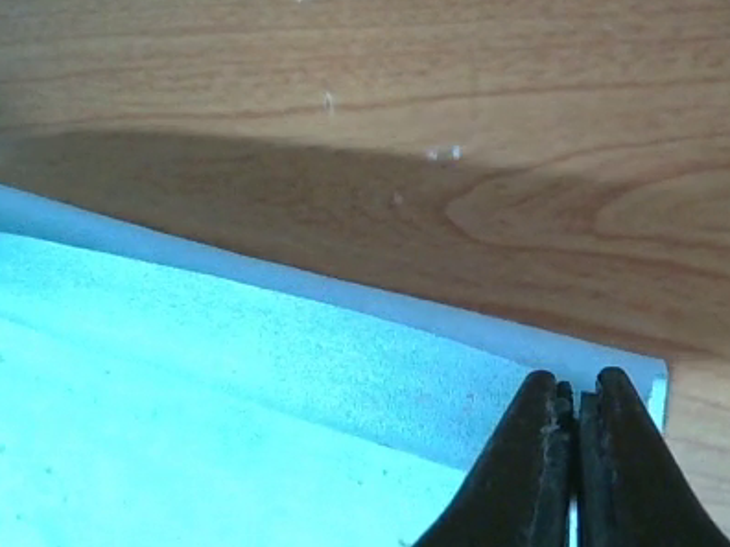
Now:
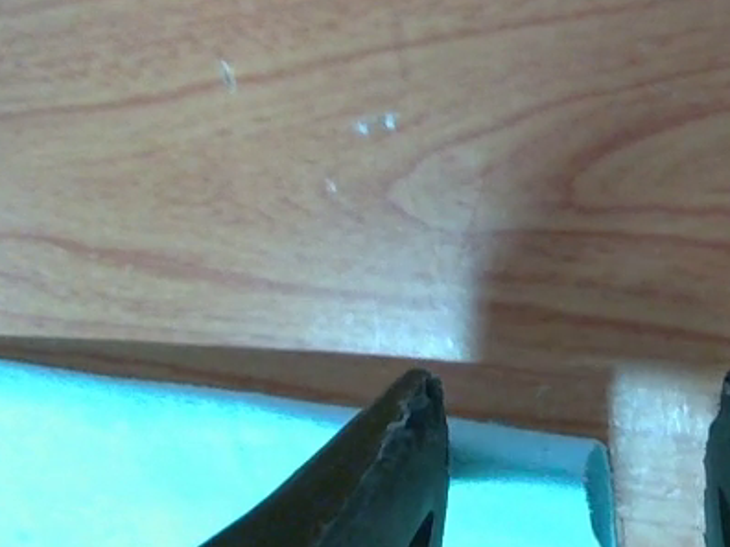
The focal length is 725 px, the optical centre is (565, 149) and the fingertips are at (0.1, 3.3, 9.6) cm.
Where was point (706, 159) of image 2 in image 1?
[701, 203]
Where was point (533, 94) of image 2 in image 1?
[573, 142]
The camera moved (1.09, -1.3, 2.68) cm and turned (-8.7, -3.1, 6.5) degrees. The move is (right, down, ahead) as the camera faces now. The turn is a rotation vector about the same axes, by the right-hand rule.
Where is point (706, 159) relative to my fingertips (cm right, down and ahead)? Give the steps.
Same point in image 1: (701, 203)
Lens distortion: small
Corrected for the turn = (701, 203) rotated by (8.7, 3.1, -6.5) degrees = (741, 75)
Disparity in y = 75 - 159 = -84 px
Pixels from centre = 75 - 149 = -74 px
Depth = (focal length · move down - pixels from centre · move ahead) / disparity = (725 · (-1.3) - (-74) · 2.68) / (-84) = (-942.5 - (-198.32)) / (-84) = -744.18 / (-84) = 8.9 cm
Right of the camera = (x - centre x) · depth / focal length = (706 - 565) · 8.9 / 725 = 1.7 cm
Down from the camera = (y - centre y) · depth / focal length = (159 - 149) · 8.9 / 725 = 0.1 cm
Offset = (right, down, depth) - fingertips = (1.7, 0.1, 8.9) - (0.1, 3.3, 9.6) = (1.6, -3.2, -0.7) cm
Would the fingertips close on that exact spot? no
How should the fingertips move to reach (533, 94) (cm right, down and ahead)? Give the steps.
Same point in image 1: (573, 142)
Lens distortion: small
Corrected for the turn = (573, 142) rotated by (8.7, 3.1, -6.5) degrees = (605, 28)
Disparity in x = 605 - 533 = 72 px
Pixels from centre = 605 - 565 = 40 px
Depth = (focal length · move right - pixels from centre · move ahead) / disparity = (725 · 1.09 - 40 · 2.68) / 72 = (790.25 - 107.2) / 72 = 683.05 / 72 = 9.5 cm
Right of the camera = (x - centre x) · depth / focal length = (533 - 565) · 9.5 / 725 = -0.4 cm
Down from the camera = (y - centre y) · depth / focal length = (94 - 149) · 9.5 / 725 = -0.7 cm
Offset = (right, down, depth) - fingertips = (-0.4, -0.7, 9.5) - (0.1, 3.3, 9.6) = (-0.5, -4.0, -0.1) cm
Would the fingertips close on that exact spot? no
